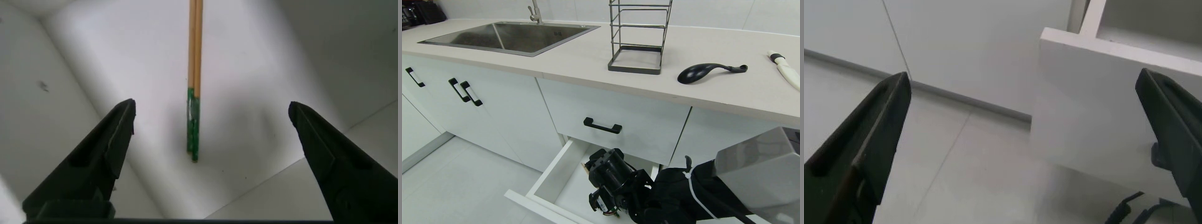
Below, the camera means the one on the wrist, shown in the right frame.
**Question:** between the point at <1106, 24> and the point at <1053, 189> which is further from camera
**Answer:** the point at <1053, 189>

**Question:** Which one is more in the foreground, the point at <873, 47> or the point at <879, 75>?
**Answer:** the point at <873, 47>

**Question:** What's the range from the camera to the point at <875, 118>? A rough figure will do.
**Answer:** approximately 0.10 m

